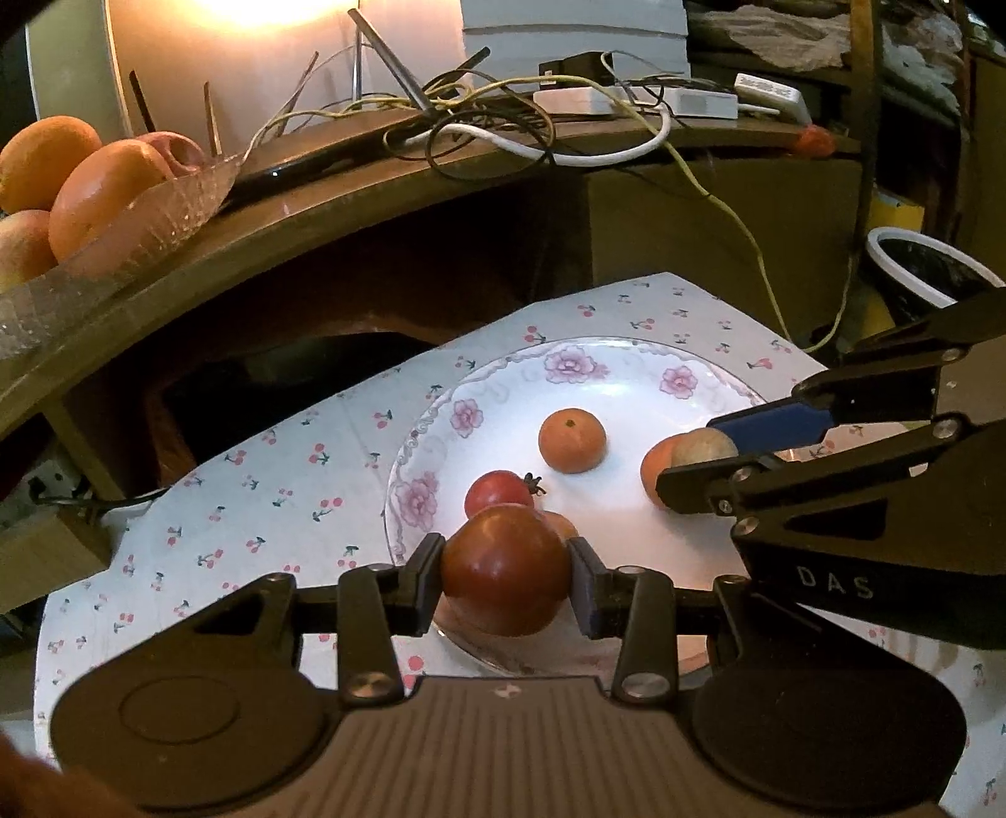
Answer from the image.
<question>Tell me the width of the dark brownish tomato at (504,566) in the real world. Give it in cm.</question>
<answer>3.8 centimetres</answer>
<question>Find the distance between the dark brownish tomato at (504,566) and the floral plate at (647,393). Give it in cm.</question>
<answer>14.9 centimetres</answer>
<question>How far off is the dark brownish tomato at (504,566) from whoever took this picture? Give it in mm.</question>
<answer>124 millimetres</answer>
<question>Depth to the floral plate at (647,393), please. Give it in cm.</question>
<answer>23.9 centimetres</answer>
